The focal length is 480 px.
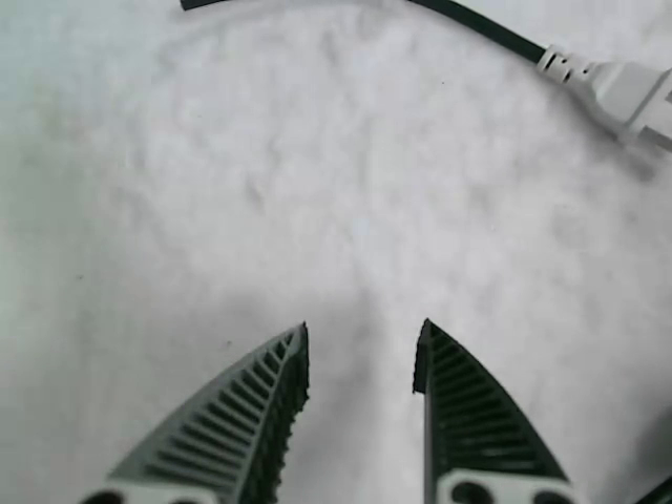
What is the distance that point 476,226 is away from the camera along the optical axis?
131 mm

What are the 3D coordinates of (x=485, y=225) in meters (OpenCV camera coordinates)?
(0.043, -0.006, 0.131)

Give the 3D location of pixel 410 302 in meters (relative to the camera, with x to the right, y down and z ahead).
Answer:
(0.022, 0.015, 0.129)

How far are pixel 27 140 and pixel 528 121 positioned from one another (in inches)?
5.63

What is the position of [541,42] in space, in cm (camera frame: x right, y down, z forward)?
(6.0, -5.8, 13.5)

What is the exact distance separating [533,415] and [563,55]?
3.82 inches

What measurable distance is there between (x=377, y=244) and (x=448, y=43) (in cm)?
6.1

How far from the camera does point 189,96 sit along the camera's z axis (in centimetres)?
13.9

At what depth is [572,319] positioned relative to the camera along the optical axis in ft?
0.416

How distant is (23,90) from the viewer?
5.56 inches

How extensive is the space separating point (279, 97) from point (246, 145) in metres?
0.017

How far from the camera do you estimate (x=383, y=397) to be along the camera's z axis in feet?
0.412

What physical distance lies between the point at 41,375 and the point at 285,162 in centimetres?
8.7

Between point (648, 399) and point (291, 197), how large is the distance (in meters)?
0.108

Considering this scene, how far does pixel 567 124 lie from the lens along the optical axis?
0.133m

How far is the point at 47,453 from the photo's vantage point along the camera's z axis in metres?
0.126

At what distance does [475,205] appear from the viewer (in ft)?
0.431

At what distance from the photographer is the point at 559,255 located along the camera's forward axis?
0.423 feet
